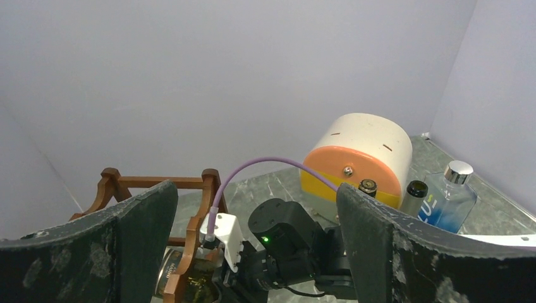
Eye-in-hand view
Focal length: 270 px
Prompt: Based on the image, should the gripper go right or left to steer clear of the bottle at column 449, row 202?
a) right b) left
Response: b)

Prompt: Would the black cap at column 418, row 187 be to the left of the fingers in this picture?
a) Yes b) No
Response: b)

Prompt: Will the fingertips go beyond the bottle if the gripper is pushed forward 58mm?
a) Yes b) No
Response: b)

